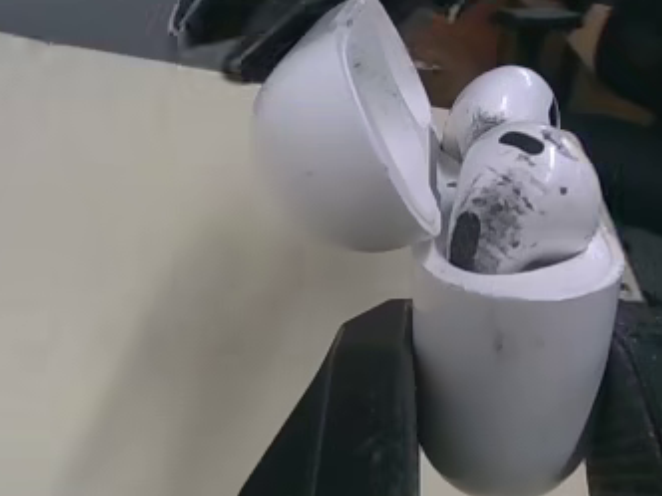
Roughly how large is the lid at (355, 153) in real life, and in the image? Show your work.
Physical size ≈ 2.5 cm
Edges: (302, 39), (400, 248)
Apparent size = sqrt((400 - 302)^2 + (248 - 39)^2) = 231 px
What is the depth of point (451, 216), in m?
0.076
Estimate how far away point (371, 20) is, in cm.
8.7
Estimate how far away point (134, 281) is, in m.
0.297
